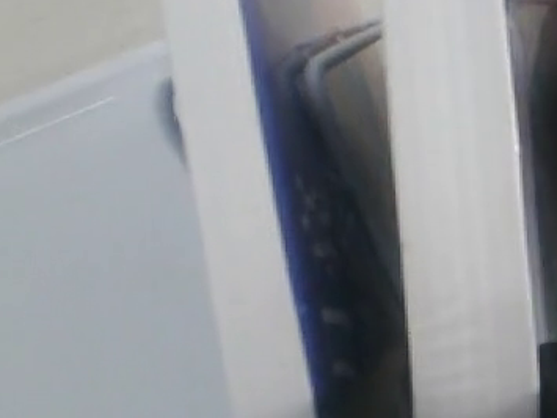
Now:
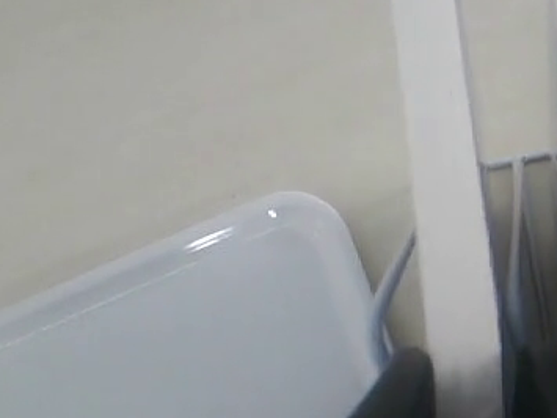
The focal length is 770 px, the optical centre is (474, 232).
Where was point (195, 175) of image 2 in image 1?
[76, 25]
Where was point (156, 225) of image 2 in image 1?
[35, 77]
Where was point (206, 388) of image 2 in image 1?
[89, 245]
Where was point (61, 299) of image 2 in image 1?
out of view
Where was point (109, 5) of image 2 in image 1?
out of view
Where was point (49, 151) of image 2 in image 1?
out of view
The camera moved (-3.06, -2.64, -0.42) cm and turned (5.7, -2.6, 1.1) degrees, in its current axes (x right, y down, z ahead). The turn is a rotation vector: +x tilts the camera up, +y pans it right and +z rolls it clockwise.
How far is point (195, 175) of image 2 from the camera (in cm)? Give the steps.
Match in image 1: (76, 25)
Lens distortion: too large to triangulate
Depth by eye ≈ 36.6 cm
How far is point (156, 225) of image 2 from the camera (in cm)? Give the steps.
Match in image 1: (35, 77)
Lens distortion: too large to triangulate
Depth by eye ≈ 36.1 cm
